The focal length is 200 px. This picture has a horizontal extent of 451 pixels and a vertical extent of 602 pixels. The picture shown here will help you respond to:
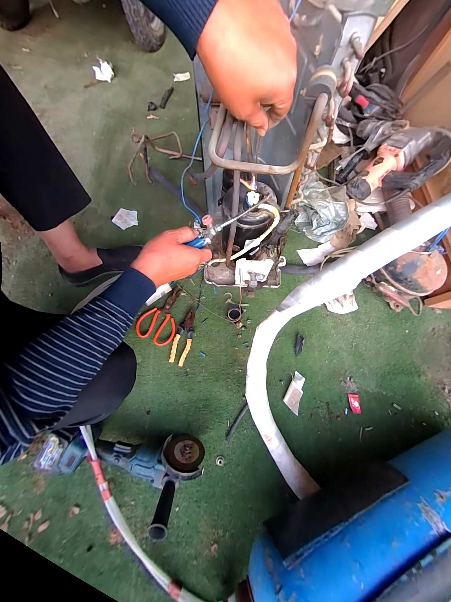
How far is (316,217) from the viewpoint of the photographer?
28.38 inches

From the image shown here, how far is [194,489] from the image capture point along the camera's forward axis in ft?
1.666

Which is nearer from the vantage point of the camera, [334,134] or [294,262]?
[294,262]

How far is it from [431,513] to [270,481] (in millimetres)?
306

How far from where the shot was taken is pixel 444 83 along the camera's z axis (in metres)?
0.653

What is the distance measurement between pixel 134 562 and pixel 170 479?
23.5cm

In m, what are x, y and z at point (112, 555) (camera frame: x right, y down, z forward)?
(-0.269, 0.604, 0.471)

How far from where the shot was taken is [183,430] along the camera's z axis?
0.527 metres

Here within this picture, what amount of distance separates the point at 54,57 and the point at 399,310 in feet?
7.411

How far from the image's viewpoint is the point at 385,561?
33.5cm

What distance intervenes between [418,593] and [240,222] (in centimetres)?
70.2

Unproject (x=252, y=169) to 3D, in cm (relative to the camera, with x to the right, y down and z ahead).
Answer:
(4.1, -20.3, 30.5)

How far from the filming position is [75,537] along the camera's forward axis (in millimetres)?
475

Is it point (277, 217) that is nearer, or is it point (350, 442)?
point (277, 217)

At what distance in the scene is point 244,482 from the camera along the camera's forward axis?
51.5 cm

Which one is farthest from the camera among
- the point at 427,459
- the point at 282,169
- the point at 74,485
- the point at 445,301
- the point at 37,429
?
the point at 445,301

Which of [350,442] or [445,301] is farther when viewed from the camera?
[445,301]

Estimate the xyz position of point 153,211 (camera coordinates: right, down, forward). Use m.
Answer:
(-0.283, -0.351, 0.776)

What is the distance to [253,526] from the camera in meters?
0.484

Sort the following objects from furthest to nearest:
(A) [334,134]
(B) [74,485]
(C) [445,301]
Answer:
(A) [334,134] > (C) [445,301] > (B) [74,485]

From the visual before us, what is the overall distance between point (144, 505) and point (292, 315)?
606mm

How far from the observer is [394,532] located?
0.358 metres

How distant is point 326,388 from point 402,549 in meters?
0.299
